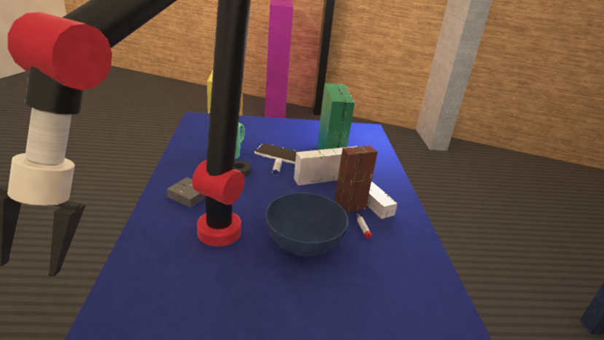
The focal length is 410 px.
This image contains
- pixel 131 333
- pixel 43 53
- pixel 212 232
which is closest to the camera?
pixel 43 53

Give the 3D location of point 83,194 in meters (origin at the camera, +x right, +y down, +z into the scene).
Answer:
(-1.255, 0.140, 2.344)

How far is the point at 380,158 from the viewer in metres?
1.350

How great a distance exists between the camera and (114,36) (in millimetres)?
511

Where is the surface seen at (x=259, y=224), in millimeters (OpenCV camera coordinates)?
(-103, 132, 990)

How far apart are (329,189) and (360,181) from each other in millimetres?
144

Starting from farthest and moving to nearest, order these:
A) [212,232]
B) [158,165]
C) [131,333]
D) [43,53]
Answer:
1. [158,165]
2. [212,232]
3. [131,333]
4. [43,53]

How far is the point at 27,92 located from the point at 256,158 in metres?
0.819

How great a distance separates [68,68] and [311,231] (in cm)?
64.6

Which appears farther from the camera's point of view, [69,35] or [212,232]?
[212,232]

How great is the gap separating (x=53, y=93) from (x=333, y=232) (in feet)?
2.107

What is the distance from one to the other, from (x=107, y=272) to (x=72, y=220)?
33.6 cm

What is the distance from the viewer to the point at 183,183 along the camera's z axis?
1.067 metres

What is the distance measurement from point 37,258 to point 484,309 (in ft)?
6.791

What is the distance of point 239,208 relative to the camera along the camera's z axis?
103.7 centimetres

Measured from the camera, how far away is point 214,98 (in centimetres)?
78.4

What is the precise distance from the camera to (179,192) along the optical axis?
1028mm

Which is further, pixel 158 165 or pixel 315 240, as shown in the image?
pixel 158 165

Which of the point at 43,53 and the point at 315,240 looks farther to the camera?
the point at 315,240

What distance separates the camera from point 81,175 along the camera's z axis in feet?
8.232

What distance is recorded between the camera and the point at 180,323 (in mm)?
726

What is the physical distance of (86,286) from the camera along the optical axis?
1772 millimetres

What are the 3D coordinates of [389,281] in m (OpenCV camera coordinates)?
(0.185, 0.236, 0.862)
